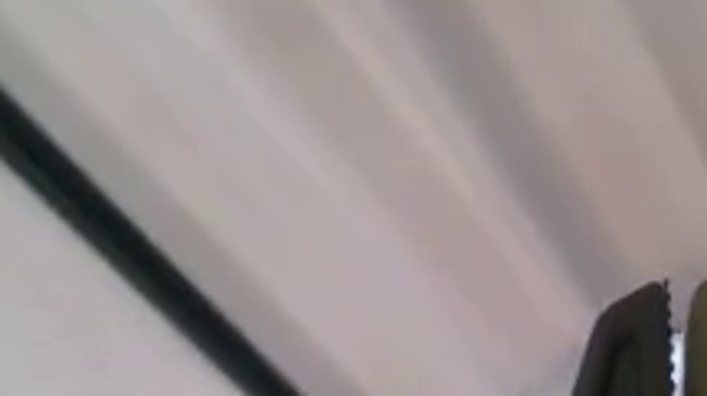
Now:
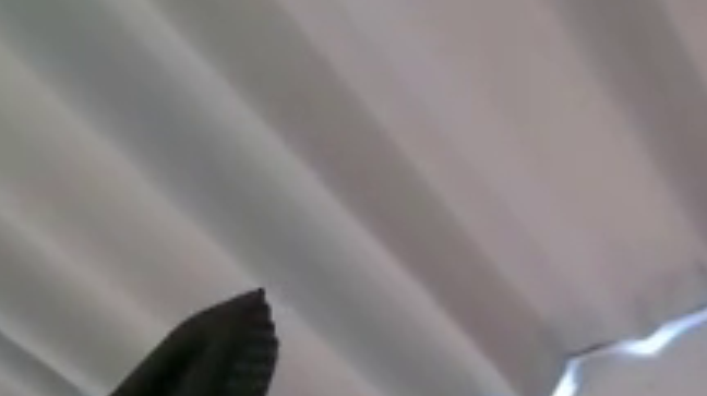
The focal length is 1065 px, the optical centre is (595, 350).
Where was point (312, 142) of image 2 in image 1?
out of view
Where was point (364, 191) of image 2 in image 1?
out of view
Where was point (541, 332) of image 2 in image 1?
out of view
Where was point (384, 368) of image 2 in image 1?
out of view
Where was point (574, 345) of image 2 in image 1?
out of view
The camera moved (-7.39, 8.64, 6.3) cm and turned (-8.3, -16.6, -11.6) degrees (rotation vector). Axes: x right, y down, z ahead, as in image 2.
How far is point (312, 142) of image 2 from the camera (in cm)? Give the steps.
In image 1: out of view, so can't triangulate
Estimated depth ≈ 133.2 cm
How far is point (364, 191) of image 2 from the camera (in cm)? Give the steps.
In image 1: out of view, so can't triangulate
Estimated depth ≈ 139.4 cm
